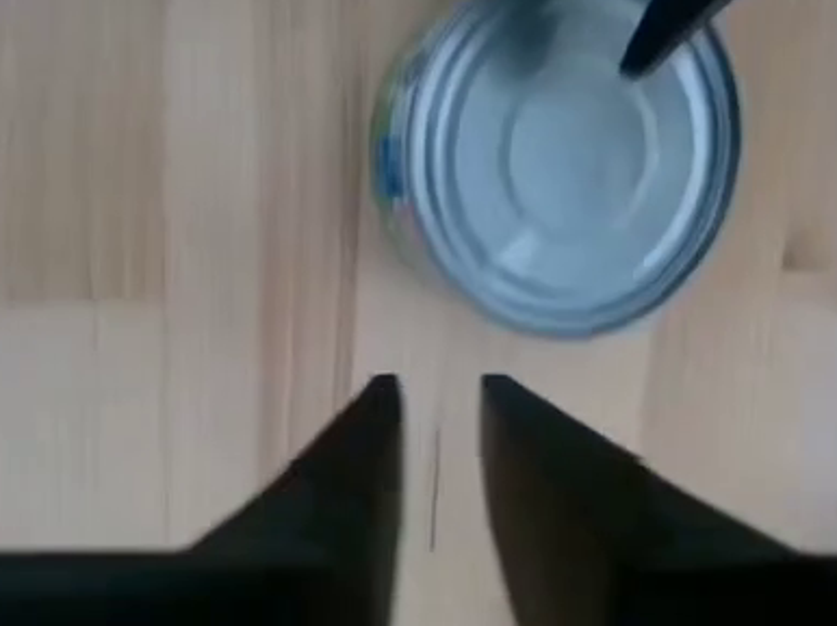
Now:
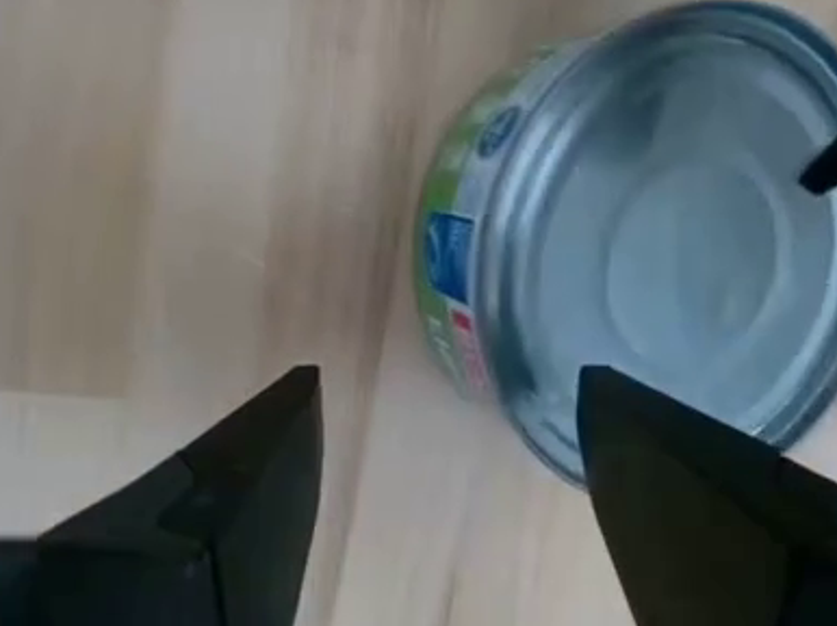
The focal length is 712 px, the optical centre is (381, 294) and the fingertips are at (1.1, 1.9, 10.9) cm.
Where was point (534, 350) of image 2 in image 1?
[460, 228]
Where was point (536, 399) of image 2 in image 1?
[471, 268]
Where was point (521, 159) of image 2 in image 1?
[430, 88]
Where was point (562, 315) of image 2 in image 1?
[478, 198]
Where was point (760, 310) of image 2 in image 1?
[638, 184]
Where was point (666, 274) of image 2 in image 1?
[556, 162]
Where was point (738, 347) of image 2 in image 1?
[624, 214]
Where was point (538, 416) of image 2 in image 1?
[477, 282]
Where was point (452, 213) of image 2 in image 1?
[389, 135]
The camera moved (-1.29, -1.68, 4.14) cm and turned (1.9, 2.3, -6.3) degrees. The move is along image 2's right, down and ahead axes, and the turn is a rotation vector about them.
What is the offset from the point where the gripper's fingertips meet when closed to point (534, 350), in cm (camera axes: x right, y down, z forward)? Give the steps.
In image 1: (460, 228)
Lens distortion: small
With the camera's turn undone = (460, 228) rotated by (-1.9, -2.3, 6.3) degrees = (437, 259)
Parallax in x = 437 - 534 = -97 px
Pixels from centre = 437 - 381 = 56 px
Depth = (focal length * move right - pixels from centre * move ahead) / parallax = (712 * (-1.29) - 56 * 4.14) / (-97) = (-918.48 - 231.84) / (-97) = -1150.32 / (-97) = 11.9 cm
Right of the camera = (x - centre x) * depth / focal length = (534 - 381) * 11.9 / 712 = 2.6 cm
Down from the camera = (y - centre y) * depth / focal length = (350 - 294) * 11.9 / 712 = 0.9 cm
Offset = (right, down, depth) - fingertips = (2.6, 0.9, 11.9) - (1.1, 1.9, 10.9) = (1.5, -1.0, 1.0) cm
Is that point where the fingertips would close? maybe
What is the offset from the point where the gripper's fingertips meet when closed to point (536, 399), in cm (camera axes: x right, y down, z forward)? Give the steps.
In image 1: (471, 268)
Lens distortion: small
With the camera's turn undone = (471, 268) rotated by (-1.9, -2.3, 6.3) degrees = (443, 300)
Parallax in y = 300 - 399 = -99 px
Pixels from centre = 300 - 294 = 6 px
Depth = (focal length * move down - pixels from centre * move ahead) / parallax = (712 * (-1.68) - 6 * 4.14) / (-99) = (-1196.16 - 24.84) / (-99) = -1221 / (-99) = 12.3 cm
Right of the camera = (x - centre x) * depth / focal length = (536 - 381) * 12.3 / 712 = 2.7 cm
Down from the camera = (y - centre y) * depth / focal length = (399 - 294) * 12.3 / 712 = 1.8 cm
Offset = (right, down, depth) - fingertips = (2.7, 1.8, 12.3) - (1.1, 1.9, 10.9) = (1.6, -0.1, 1.4) cm
Is that point where the fingertips would close? maybe
